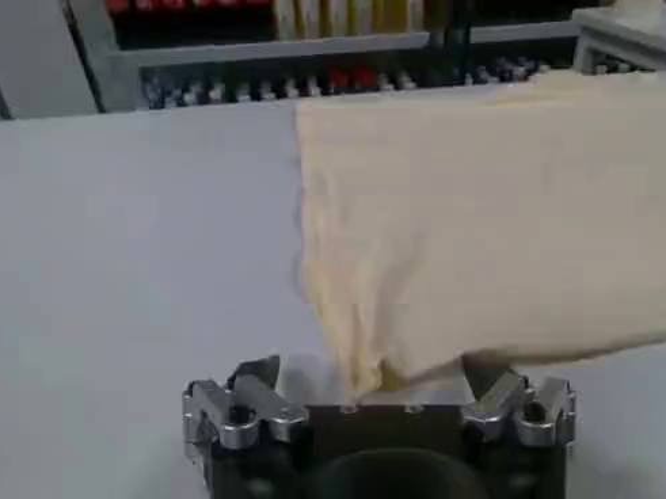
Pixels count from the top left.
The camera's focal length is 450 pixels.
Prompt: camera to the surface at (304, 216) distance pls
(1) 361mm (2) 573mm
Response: 1

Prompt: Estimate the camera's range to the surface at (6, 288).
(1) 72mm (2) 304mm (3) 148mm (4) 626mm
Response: 2

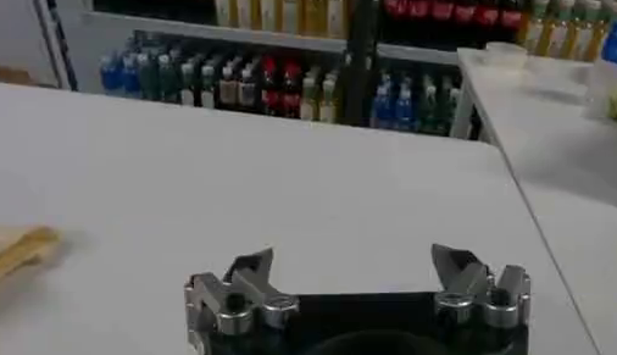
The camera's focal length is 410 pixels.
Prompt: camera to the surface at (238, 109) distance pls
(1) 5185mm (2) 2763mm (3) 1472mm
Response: 3

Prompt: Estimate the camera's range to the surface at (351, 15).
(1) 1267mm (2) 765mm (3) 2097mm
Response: 1

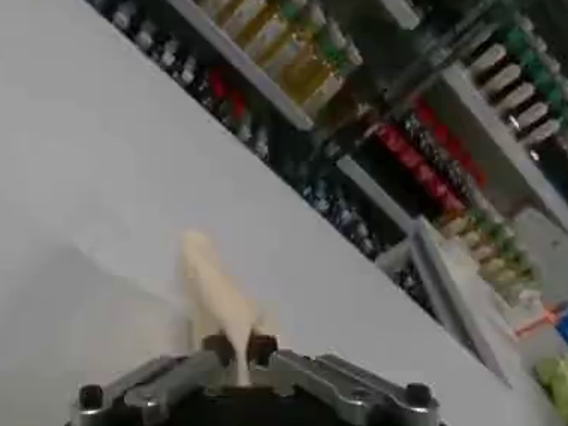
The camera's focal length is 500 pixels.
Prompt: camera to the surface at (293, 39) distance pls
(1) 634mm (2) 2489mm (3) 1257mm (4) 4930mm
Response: 3

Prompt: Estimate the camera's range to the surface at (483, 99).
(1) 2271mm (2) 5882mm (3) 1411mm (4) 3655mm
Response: 3

